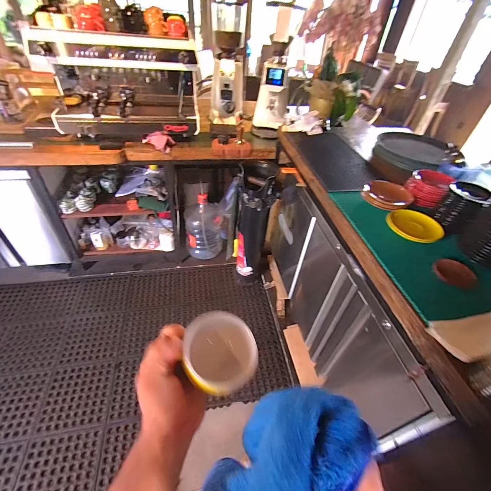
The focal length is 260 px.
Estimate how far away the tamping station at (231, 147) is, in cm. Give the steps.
Edge pixels: (211, 148), (251, 148)
True size ≈ 23.1 cm
Apparent size = 251 − 211 = 40 px
Depth = focal length × true size ÷ apparent size = 260 × 23.1 ÷ 40 = 150.2 cm
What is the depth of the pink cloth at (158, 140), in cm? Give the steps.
Edge pixels: (145, 136), (171, 148)
True size ≈ 15.2 cm
Apparent size = √((171 − 145)² + (148 − 136)²) = 29 px
Depth = focal length × true size ÷ apparent size = 260 × 15.2 ÷ 29 = 136.3 cm
